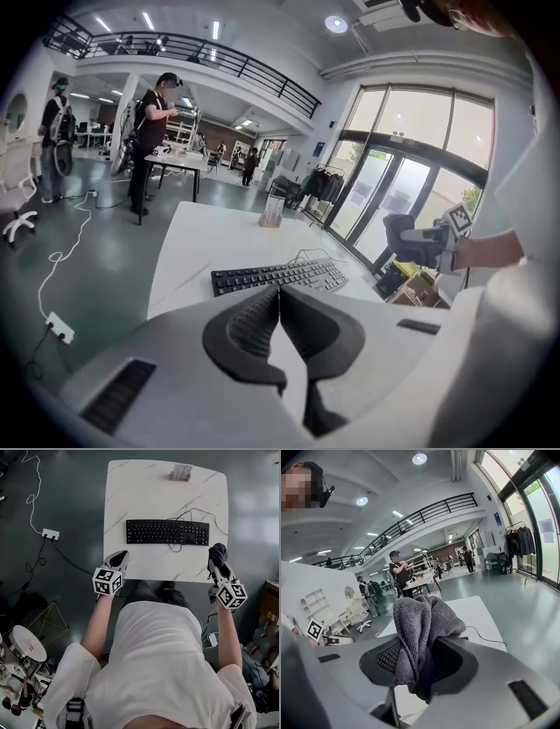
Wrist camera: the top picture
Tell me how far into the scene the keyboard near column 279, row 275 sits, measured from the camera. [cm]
32
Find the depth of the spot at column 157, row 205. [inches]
56
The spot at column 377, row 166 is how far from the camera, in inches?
95
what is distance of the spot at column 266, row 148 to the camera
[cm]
582
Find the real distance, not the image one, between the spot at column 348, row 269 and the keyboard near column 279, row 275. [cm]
39
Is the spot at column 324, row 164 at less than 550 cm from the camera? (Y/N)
Y.
